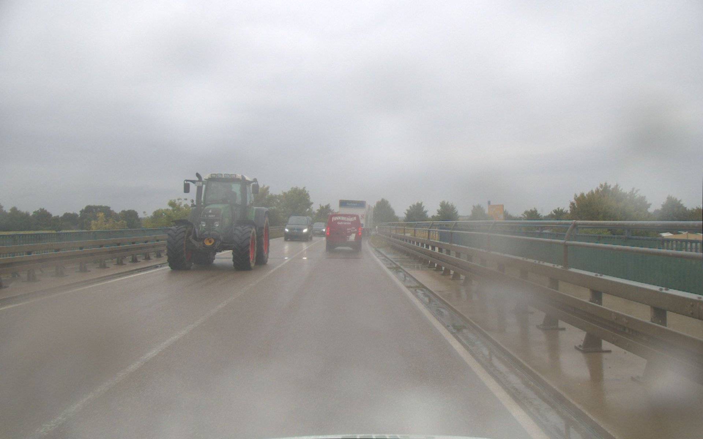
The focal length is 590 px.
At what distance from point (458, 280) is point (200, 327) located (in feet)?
23.7

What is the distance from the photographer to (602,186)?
71721 mm

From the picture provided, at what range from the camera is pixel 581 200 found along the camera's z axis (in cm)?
6725

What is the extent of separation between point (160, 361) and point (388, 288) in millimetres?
7433

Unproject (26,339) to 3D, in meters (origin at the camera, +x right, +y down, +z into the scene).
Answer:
(-4.12, 1.47, 7.37)

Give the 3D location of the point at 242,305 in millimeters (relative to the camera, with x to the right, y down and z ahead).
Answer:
(-1985, 1470, 10197)

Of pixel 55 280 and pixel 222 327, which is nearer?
pixel 222 327

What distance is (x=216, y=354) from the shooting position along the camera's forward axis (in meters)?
6.70

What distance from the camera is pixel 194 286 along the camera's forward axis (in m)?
13.0

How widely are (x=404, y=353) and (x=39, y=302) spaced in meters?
6.92

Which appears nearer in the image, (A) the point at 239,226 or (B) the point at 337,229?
(A) the point at 239,226

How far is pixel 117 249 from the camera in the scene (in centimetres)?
1786

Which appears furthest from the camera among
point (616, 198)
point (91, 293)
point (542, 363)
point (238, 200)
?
point (616, 198)

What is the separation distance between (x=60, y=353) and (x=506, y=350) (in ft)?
16.3

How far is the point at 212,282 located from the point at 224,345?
738 cm

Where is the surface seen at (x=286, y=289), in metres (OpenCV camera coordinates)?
(-1.51, 1.49, 12.61)

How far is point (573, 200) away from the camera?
221 feet

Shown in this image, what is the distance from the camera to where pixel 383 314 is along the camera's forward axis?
30.7 ft

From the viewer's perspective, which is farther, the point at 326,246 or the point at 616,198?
the point at 616,198

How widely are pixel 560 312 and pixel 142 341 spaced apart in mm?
4926

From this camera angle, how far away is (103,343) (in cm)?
716

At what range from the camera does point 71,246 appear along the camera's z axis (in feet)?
50.4

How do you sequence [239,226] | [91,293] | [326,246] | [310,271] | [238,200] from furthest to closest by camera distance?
[326,246] > [238,200] > [239,226] > [310,271] > [91,293]
